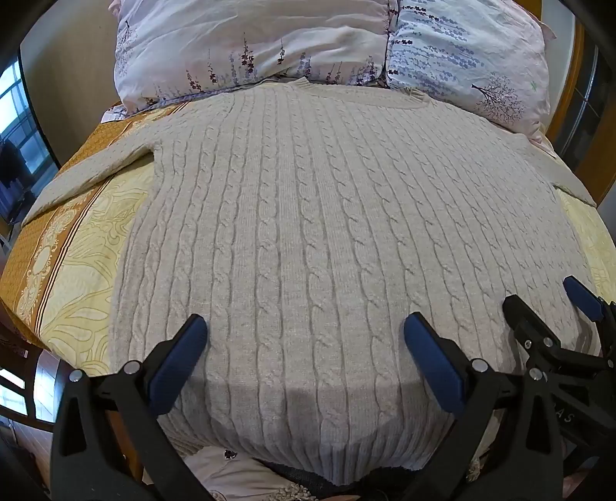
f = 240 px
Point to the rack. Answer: There isn't a rack in this view.
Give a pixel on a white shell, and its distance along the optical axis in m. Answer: I can't answer that: there isn't a white shell in the photo.
